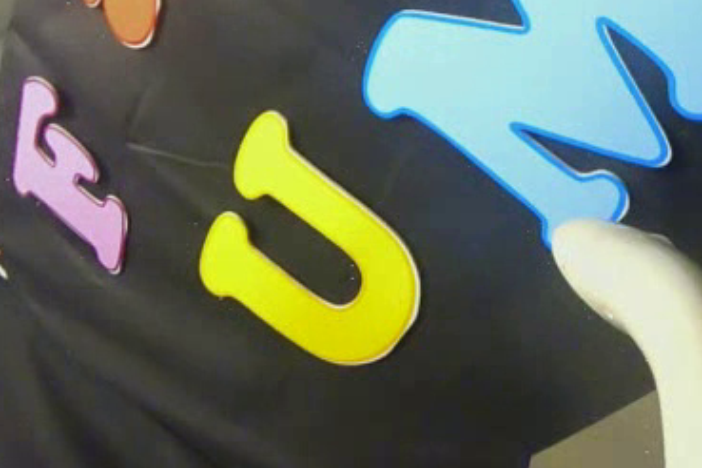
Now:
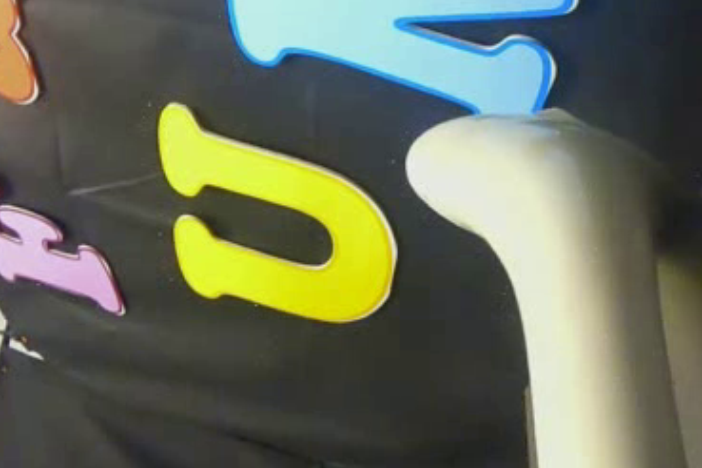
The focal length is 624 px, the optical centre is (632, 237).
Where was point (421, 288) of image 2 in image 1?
[421, 359]
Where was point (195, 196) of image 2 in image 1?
[249, 200]
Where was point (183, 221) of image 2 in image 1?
[226, 217]
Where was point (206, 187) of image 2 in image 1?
[265, 196]
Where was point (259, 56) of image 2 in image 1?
[376, 104]
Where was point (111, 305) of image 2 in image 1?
[108, 260]
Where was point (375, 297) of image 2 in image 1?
[374, 351]
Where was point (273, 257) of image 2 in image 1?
[295, 281]
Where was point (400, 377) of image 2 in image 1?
[362, 431]
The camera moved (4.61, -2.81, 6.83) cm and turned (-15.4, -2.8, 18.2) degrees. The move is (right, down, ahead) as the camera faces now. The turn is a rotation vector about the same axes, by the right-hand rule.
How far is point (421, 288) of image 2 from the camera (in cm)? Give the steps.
In image 1: (421, 359)
Lens distortion: too large to triangulate
Depth ≈ 64.8 cm
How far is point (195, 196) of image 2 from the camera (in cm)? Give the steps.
In image 1: (249, 200)
Lens distortion: too large to triangulate
Depth ≈ 56.1 cm
